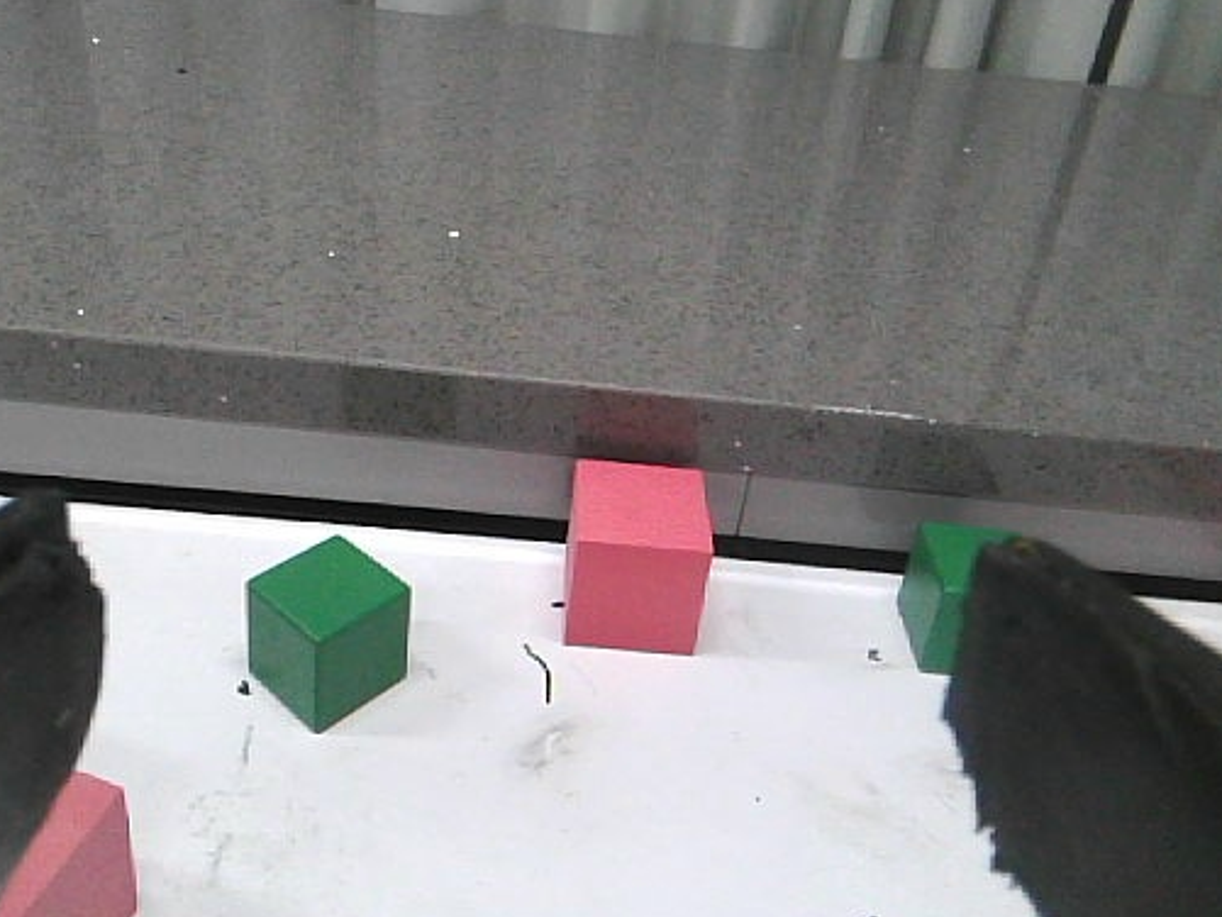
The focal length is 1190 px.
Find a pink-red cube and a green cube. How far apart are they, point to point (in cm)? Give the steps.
Pink-red cube: pixel (637, 549), depth ~ 50.5 cm
Green cube: pixel (328, 610), depth ~ 46.9 cm
Difference across the image ~ 12.5 cm
Depth difference = 50.5 - 46.9 = 3.6 cm
Straight-line distance = sqrt(difference across the image**2 + depth difference**2) = sqrt(12.5**2 + 3.6**2) = 13.0 cm
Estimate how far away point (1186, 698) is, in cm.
7.5
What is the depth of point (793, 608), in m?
0.570
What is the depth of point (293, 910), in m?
0.411
